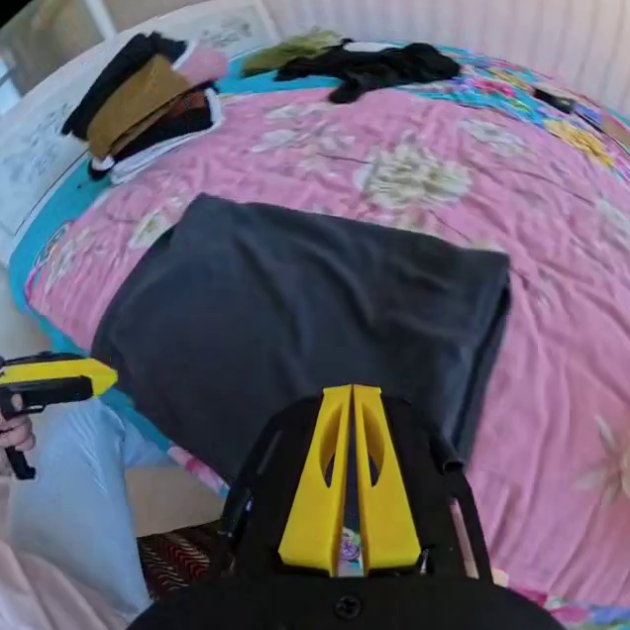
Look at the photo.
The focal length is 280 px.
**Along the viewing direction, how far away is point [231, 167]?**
45.3 cm

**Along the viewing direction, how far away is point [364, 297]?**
25.1 cm

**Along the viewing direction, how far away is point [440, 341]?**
20.2 cm

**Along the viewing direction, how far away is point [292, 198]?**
38.0 cm

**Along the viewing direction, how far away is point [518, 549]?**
12.6 cm

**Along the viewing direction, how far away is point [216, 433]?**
23.2 cm

